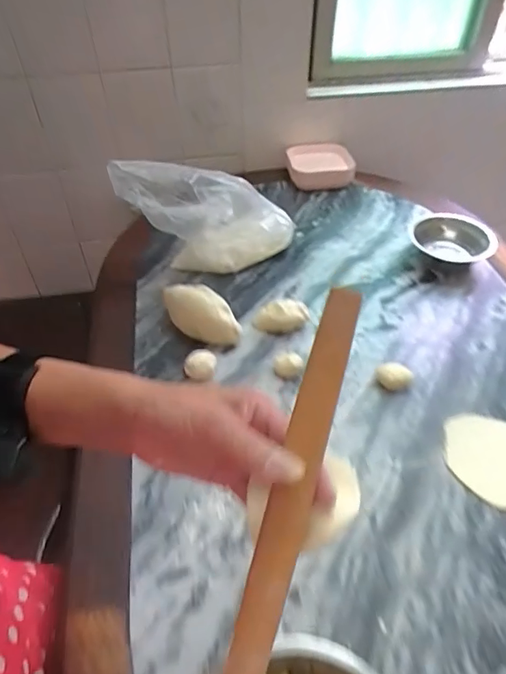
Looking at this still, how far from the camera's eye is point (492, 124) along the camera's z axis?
1.39m

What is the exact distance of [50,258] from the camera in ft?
4.56

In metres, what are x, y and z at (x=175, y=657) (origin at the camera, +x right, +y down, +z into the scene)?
(-0.077, 0.319, 0.466)

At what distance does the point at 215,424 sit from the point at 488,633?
1.349ft

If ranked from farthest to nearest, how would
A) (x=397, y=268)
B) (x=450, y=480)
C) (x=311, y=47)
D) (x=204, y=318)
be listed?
(x=311, y=47), (x=397, y=268), (x=204, y=318), (x=450, y=480)

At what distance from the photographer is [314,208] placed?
109.9cm

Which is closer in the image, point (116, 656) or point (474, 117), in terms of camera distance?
point (116, 656)

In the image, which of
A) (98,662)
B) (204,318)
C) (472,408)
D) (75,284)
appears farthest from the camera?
(75,284)

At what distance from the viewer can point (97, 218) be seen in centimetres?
127.4

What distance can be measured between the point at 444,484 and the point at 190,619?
0.34 m

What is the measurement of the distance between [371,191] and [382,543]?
85.9 cm

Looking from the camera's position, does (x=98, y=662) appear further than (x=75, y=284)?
No

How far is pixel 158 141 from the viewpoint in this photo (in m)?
1.21

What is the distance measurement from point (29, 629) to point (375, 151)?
4.469 ft

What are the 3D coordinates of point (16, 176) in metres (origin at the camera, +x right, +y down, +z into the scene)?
(-0.585, -0.397, 1.159)

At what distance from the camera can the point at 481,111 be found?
1332 mm

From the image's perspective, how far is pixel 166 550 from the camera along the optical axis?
0.54 m

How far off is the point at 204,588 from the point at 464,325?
0.58 meters

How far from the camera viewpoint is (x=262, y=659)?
263mm

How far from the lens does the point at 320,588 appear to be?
0.51 m

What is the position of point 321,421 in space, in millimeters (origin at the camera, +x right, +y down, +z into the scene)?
(41, 51, 280)

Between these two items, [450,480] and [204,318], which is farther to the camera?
[204,318]

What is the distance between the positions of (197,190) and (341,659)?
658 mm
